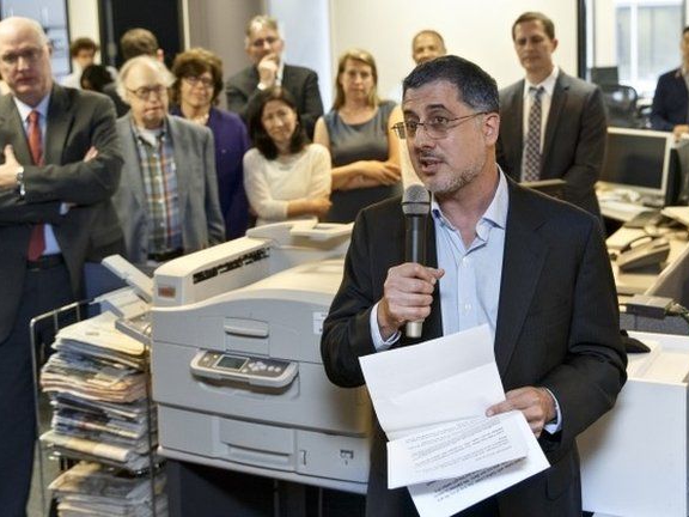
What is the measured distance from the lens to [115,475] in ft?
10.4

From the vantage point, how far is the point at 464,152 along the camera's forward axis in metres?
1.81

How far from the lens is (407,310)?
168cm

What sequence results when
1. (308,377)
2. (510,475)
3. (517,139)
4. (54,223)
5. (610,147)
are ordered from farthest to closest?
1. (610,147)
2. (517,139)
3. (54,223)
4. (308,377)
5. (510,475)

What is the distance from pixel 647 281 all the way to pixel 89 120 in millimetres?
2017

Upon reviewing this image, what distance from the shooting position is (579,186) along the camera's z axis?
173 inches

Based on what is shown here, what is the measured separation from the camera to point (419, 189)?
5.76ft

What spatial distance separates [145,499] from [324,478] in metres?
0.75

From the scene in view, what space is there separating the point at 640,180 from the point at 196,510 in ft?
12.1

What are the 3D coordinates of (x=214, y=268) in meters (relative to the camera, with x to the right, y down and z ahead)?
(-0.33, 0.03, 2.86)

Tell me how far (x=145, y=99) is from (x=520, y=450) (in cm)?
256

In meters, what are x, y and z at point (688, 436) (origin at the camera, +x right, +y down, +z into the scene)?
(0.65, 0.34, 2.09)

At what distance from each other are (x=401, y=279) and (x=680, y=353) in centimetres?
80

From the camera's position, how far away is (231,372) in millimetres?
2568

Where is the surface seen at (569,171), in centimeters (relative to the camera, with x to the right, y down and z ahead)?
(91, -35, 446)

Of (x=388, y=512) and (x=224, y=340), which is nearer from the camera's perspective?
(x=388, y=512)

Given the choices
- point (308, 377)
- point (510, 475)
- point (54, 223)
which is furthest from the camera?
point (54, 223)

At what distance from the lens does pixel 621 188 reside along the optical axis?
5989mm

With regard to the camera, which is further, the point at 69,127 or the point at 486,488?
the point at 69,127

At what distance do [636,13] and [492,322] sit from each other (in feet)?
29.9

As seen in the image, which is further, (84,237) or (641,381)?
(84,237)

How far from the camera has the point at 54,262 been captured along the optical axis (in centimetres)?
337

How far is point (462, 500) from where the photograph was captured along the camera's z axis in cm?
177
